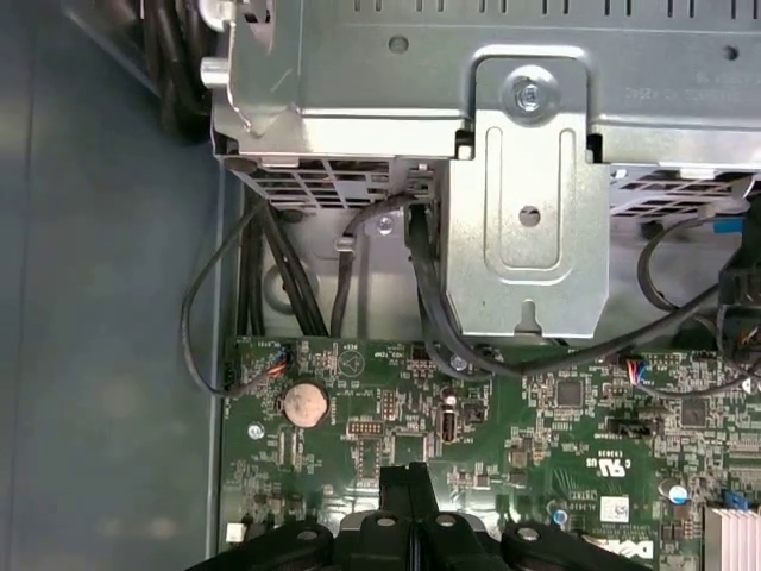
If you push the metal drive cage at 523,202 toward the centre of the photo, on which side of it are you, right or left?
right
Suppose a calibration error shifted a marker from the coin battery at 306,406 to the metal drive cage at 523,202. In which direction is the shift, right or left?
right
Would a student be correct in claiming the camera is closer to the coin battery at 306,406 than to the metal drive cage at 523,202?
no
